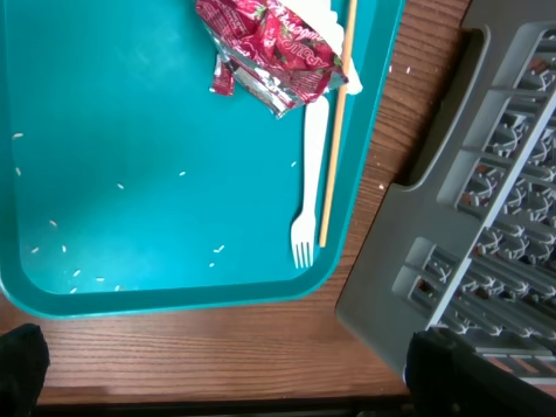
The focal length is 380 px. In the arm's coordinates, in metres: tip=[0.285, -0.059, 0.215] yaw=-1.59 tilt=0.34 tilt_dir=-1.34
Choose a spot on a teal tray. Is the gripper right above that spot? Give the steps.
Teal tray: at (95, 65)
Where the gripper would land: (132, 154)
Error right in the picture ~ -0.020 m
Error up in the picture ~ 0.063 m
Picture right, in the arm's axes = (cos(yaw), sin(yaw)) = (cos(-1.59), sin(-1.59)) = (-0.019, -1.000)
Picture up, in the arm's axes = (-sin(yaw), cos(yaw)) = (1.000, -0.019)
Move = error right * picture right + error up * picture up = -0.020 * (-0.019, -1.000) + 0.063 * (1.000, -0.019) = (0.063, 0.019) m
Goal = tip + move = (0.285, -0.059) + (0.063, 0.019) = (0.348, -0.040) m
Distance to move = sqrt(0.063**2 + 0.019**2) = 0.066 m
Lined up (within 0.02 m)? 0.066 >= 0.02, so no
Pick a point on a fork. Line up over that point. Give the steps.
Fork: at (313, 126)
Where the gripper would land: (132, 154)
Error right in the picture ~ 0.152 m
Error up in the picture ~ 0.016 m
Picture right, in the arm's axes = (cos(yaw), sin(yaw)) = (cos(-1.59), sin(-1.59)) = (-0.019, -1.000)
Picture up, in the arm's axes = (-sin(yaw), cos(yaw)) = (1.000, -0.019)
Move = error right * picture right + error up * picture up = 0.152 * (-0.019, -1.000) + 0.016 * (1.000, -0.019) = (0.013, -0.152) m
Goal = tip + move = (0.285, -0.059) + (0.013, -0.152) = (0.298, -0.211) m
Distance to move = sqrt(0.013**2 + (-0.152)**2) = 0.153 m
Lined up already (within 0.02 m)? 0.153 >= 0.02, so no
